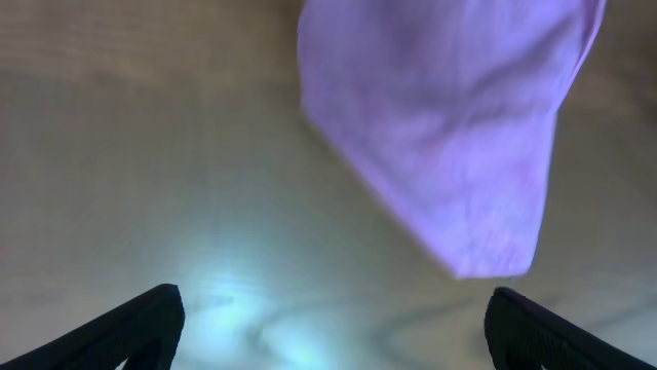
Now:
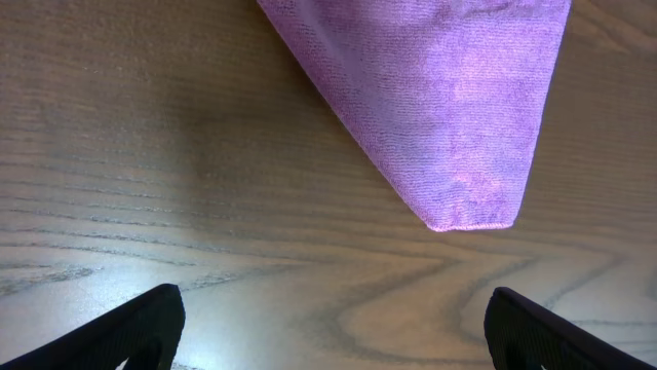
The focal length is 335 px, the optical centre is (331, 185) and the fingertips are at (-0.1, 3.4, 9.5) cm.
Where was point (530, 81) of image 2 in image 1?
[531, 159]
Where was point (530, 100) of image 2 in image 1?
[533, 172]
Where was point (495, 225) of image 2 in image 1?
[509, 272]
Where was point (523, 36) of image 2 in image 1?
[520, 128]
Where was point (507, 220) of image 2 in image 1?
[521, 267]
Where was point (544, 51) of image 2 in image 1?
[539, 137]
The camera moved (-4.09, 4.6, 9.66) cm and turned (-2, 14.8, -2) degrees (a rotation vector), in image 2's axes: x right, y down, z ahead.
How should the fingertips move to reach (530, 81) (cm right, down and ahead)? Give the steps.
In image 1: (531, 159)
Lens distortion: small
Without the rotation = (531, 159) rotated by (2, -14.8, 2) degrees = (429, 155)
Shift in x = 429 − 530 = -101 px
Pixels from centre = 429 − 331 = 98 px
Depth = (focal length × move right − pixels from centre × move ahead) / shift = (335 × (-4.09) − 98 × 9.66) / (-101) = (-1370.15 − 946.68) / (-101) = -2316.83 / (-101) = 22.9 cm
Right of the camera = (x − centre x) × depth / focal length = (530 − 331) × 22.9 / 335 = 13.6 cm
Down from the camera = (y − centre y) × depth / focal length = (81 − 185) × 22.9 / 335 = -7.1 cm
From the fingertips = (right, down, depth) − fingertips = (13.6, -7.1, 22.9) − (-0.1, 3.4, 9.5) = (13.7, -10.5, 13.4) cm
If I closed now, would that point be between the fingertips? no
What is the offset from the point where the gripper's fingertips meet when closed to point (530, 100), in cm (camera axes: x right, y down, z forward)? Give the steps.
In image 1: (533, 172)
Lens distortion: small
Without the rotation = (533, 172) rotated by (2, -14.8, 2) degrees = (430, 167)
Shift in x = 430 − 530 = -100 px
Pixels from centre = 430 − 331 = 99 px
Depth = (focal length × move right − pixels from centre × move ahead) / shift = (335 × (-4.09) − 99 × 9.66) / (-100) = (-1370.15 − 956.34) / (-100) = -2326.49 / (-100) = 23.3 cm
Right of the camera ≈ 14.0 cm
Down from the camera ≈ -6.0 cm
From the fingertips = (right, down, depth) − fingertips = (14.0, -6.0, 23.3) − (-0.1, 3.4, 9.5) = (14.1, -9.4, 13.8) cm
If I closed now, would that point be between the fingertips? no
